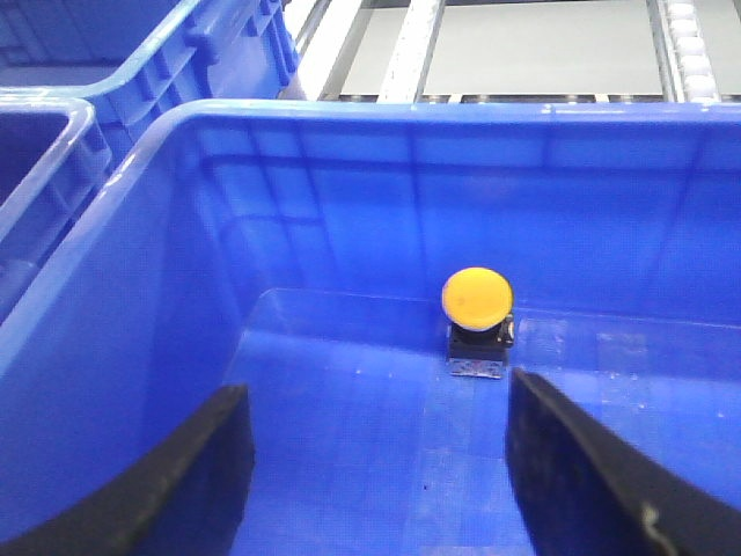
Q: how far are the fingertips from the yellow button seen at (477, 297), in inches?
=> 7.7
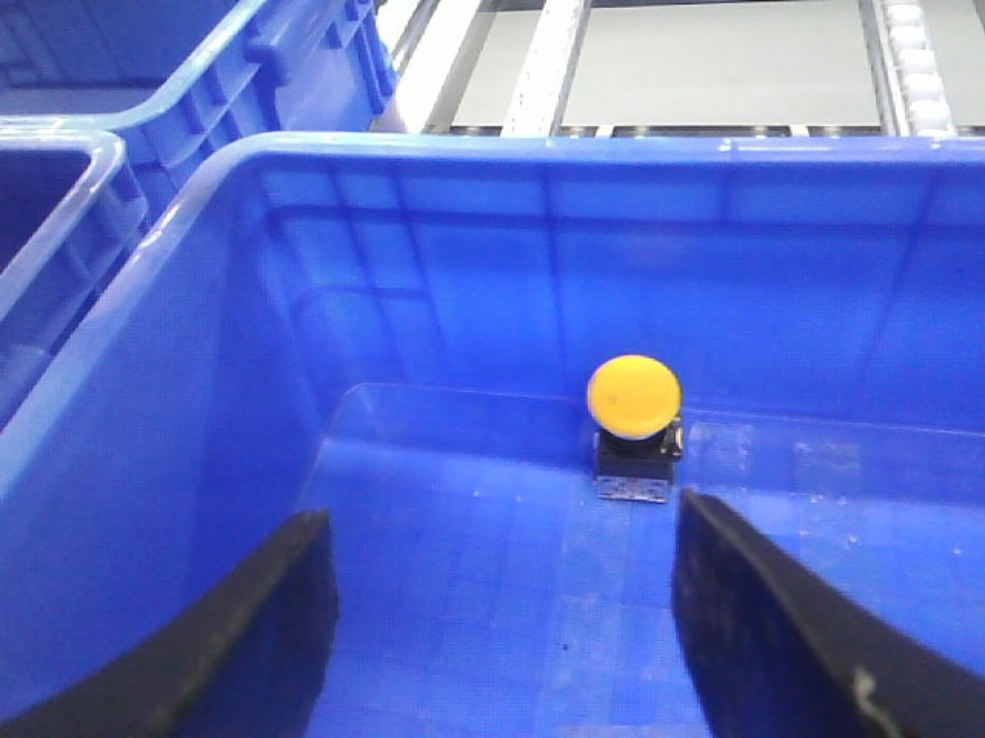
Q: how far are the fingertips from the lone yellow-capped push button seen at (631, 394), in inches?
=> 7.6
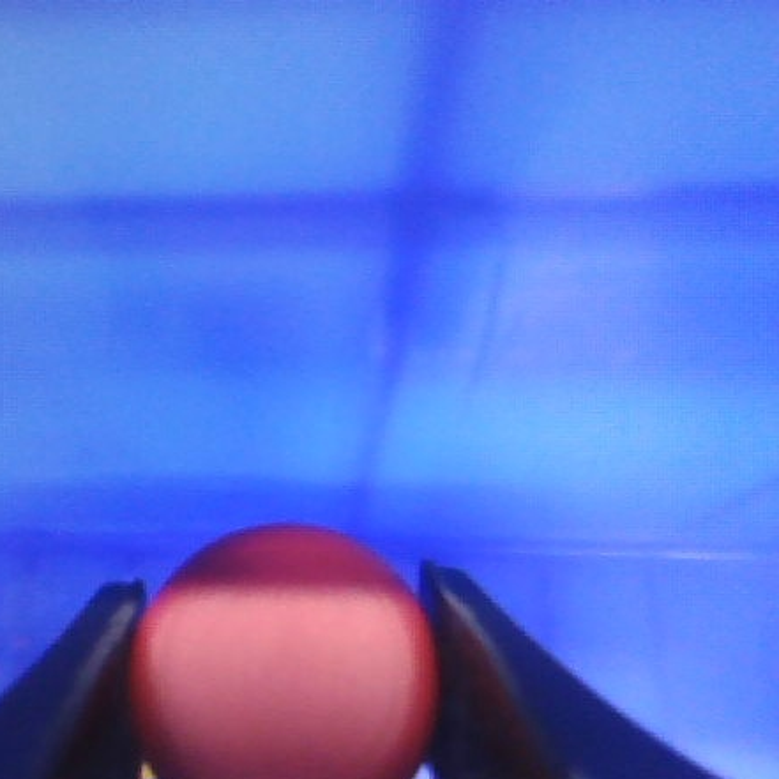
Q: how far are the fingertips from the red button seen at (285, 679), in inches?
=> 0.8
